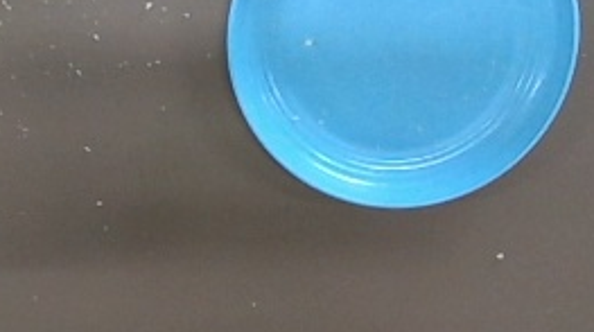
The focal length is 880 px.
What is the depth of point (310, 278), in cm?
56.3
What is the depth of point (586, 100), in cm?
52.7
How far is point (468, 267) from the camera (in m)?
0.56
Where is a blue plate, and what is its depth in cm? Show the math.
Pixel: (405, 7)
Opposite edges: (229, 35), (579, 35)
Size in the image = 579 - 229 = 350 px
True size ≈ 19.8 cm
Depth = focal length · true size / size in the image = 880 · 19.8 / 350 = 49.8 cm
